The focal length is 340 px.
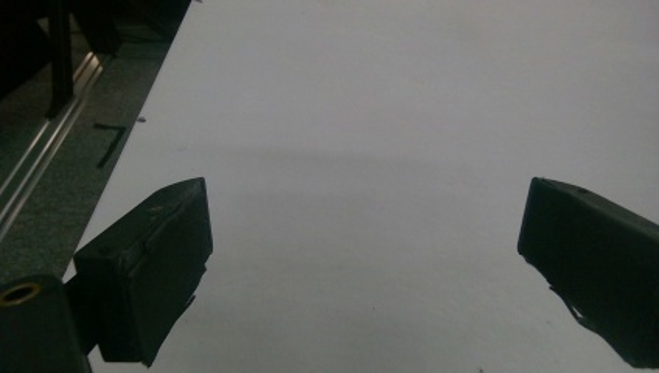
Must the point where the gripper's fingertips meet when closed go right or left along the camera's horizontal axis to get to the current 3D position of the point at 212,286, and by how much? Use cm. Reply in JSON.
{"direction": "left", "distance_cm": 5.4}

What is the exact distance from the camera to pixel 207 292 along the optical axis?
12.5 cm

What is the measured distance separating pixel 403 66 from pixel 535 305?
16.2cm

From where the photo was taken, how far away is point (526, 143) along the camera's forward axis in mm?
193

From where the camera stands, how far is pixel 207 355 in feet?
0.372

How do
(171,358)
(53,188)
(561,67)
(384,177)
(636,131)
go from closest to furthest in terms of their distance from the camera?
(171,358) → (384,177) → (636,131) → (561,67) → (53,188)

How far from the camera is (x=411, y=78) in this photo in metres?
0.218

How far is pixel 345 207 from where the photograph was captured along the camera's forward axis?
0.154 meters

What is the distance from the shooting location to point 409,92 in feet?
0.687

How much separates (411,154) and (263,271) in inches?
3.80

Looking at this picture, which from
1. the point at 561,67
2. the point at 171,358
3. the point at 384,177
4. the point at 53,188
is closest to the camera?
the point at 171,358

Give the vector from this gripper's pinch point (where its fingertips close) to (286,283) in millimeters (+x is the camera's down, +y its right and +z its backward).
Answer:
(36, -26, -19)

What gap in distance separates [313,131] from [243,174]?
0.045 metres

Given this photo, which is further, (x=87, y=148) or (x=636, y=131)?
(x=87, y=148)

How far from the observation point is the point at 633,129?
21.1 cm

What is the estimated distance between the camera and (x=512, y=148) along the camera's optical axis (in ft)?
0.620

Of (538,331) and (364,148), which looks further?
(364,148)

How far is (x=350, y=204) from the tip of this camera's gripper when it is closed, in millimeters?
44

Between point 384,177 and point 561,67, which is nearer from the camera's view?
point 384,177

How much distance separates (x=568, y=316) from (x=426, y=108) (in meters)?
0.126

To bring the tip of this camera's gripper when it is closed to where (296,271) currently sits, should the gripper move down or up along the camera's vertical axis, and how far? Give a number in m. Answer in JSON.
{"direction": "down", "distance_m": 0.032}

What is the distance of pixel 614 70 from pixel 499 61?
0.093 metres

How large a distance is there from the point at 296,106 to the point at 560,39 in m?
0.235

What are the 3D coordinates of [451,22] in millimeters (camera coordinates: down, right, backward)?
(-132, 98, -270)

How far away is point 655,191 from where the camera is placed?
18.1cm

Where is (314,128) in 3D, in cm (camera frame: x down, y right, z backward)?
(-3.2, -0.8, -18.2)

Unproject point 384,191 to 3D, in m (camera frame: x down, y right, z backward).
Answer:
(0.002, 0.026, -0.161)
